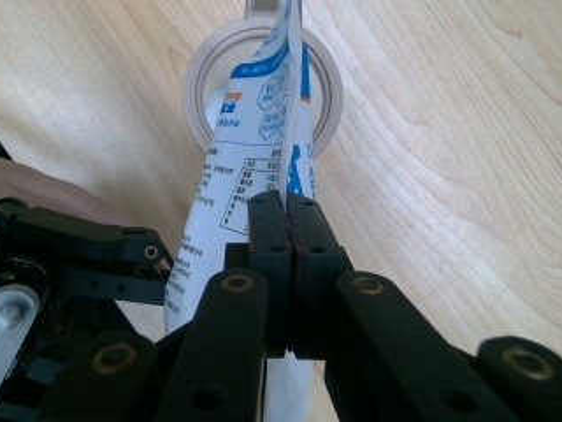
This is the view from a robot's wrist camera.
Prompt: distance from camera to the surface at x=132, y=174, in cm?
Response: Around 27.0 centimetres.

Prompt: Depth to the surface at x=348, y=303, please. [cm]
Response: 7.0 centimetres from the camera.

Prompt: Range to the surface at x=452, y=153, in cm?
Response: Depth: 29.7 centimetres.

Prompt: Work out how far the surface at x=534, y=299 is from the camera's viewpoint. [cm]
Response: It's about 31.0 centimetres away.

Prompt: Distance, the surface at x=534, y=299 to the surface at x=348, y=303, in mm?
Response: About 307 millimetres apart.

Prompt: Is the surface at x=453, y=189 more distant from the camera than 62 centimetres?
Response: Nope

